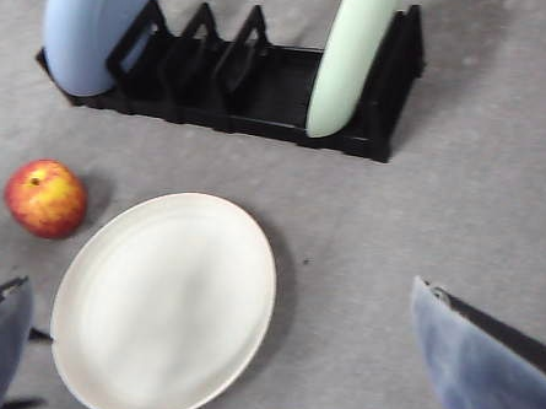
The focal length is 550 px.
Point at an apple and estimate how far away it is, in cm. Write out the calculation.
Position in the image: (44, 193)
Opposite edges: (17, 170), (75, 228)
Apparent size = √((75 − 17)² + (228 − 170)²) = 82 px
Physical size ≈ 8.0 cm
Depth = focal length × physical size / apparent size = 550 × 8.0 / 82 = 53.7 cm
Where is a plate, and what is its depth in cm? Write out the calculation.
Position in the image: (165, 302)
Opposite edges: (75, 396), (252, 219)
Apparent size = √((252 − 75)² + (396 − 219)²) = 250 px
Physical size ≈ 19.9 cm
Depth = focal length × physical size / apparent size = 550 × 19.9 / 250 = 43.8 cm
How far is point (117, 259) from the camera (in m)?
0.51
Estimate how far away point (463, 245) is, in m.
0.43
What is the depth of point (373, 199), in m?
0.48
